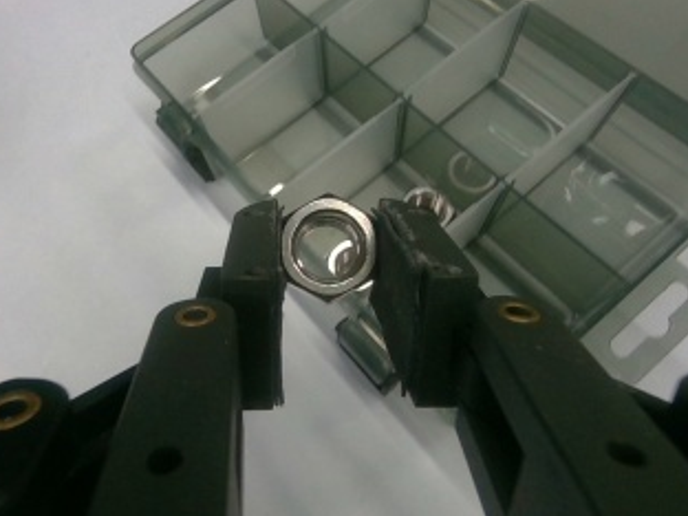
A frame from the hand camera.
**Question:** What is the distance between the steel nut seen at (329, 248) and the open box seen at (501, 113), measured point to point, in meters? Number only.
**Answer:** 0.156

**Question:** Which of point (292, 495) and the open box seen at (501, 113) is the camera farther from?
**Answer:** open box seen at (501, 113)

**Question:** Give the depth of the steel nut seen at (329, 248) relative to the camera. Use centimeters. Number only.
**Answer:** 9.7

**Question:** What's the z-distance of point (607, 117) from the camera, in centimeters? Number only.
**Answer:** 19.4

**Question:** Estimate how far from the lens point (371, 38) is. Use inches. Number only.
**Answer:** 8.6

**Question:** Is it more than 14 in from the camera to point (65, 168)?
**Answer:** no

